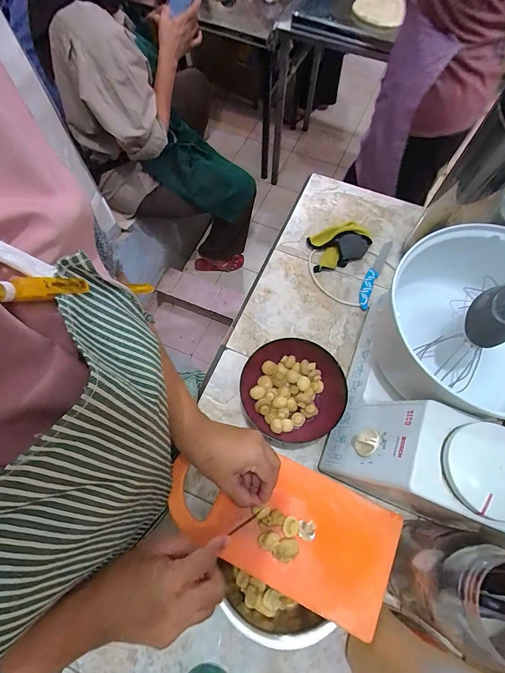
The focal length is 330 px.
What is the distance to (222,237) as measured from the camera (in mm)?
1487

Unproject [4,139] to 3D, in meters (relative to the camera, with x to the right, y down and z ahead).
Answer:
(-0.134, -0.106, 0.177)

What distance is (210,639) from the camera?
440 millimetres

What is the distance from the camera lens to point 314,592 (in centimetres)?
38.9

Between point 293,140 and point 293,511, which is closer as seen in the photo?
point 293,511

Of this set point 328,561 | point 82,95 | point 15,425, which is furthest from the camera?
point 82,95

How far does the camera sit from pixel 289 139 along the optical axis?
1947 mm

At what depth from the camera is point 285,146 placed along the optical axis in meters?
1.967

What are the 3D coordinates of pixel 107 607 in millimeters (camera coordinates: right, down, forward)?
(-131, 246, 294)

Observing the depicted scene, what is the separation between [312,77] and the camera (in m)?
1.924

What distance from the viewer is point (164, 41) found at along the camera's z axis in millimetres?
821

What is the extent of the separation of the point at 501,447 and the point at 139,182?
3.770ft

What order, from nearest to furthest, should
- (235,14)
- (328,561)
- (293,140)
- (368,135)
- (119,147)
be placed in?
(328,561), (119,147), (368,135), (235,14), (293,140)

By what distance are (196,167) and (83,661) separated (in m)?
1.254

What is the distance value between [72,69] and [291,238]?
0.637 metres

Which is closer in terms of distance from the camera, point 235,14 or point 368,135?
point 368,135

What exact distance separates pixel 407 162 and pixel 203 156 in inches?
28.03

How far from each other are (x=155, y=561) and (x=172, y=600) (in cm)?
3.7

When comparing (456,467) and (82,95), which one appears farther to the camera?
(82,95)

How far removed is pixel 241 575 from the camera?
445 mm

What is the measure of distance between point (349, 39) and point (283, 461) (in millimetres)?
1441

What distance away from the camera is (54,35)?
71.9cm

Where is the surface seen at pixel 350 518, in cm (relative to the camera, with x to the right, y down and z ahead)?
(12.9, 23.7, 42.4)
